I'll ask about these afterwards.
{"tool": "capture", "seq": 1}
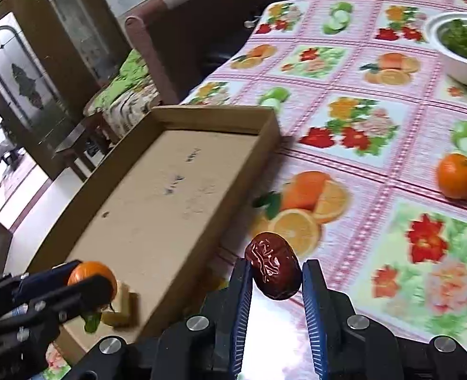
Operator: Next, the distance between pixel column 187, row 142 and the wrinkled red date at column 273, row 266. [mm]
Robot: 276
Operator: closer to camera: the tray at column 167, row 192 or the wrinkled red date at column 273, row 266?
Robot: wrinkled red date
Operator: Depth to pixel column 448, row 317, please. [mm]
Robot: 132
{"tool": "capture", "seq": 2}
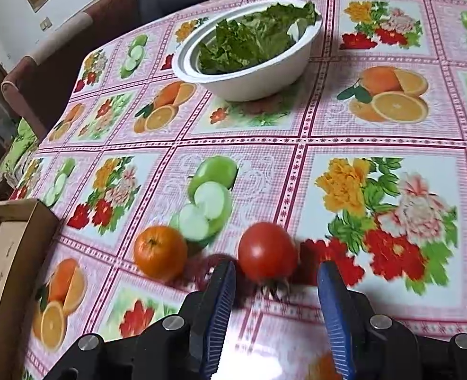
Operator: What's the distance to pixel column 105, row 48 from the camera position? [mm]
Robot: 478
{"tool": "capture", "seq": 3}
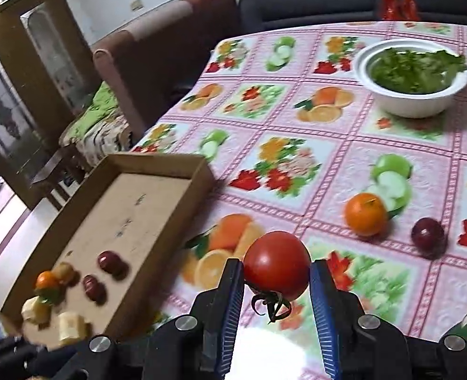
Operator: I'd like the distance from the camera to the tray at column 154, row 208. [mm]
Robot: 348
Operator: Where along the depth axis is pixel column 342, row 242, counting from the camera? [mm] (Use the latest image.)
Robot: 228
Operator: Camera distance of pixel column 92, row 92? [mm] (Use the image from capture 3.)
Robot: 3007
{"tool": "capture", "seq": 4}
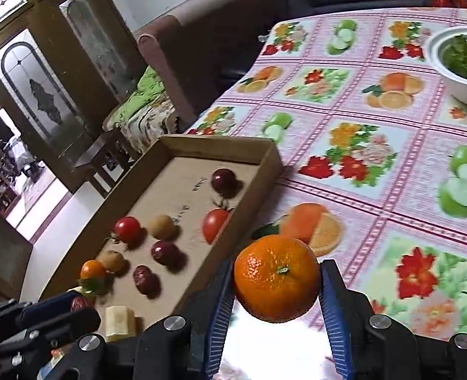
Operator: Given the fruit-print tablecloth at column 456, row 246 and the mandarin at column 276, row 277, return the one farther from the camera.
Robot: fruit-print tablecloth
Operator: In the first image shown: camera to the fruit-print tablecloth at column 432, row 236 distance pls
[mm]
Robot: 172
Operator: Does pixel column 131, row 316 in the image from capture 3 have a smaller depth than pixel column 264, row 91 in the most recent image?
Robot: Yes
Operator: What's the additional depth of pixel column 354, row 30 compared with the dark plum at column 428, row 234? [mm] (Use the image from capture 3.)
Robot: 238
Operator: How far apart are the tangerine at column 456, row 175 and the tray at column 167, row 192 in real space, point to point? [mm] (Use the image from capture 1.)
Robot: 273
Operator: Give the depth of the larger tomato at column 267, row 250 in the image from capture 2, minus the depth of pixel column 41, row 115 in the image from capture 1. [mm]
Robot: -2316
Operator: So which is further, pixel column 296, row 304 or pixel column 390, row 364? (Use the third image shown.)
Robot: pixel column 296, row 304
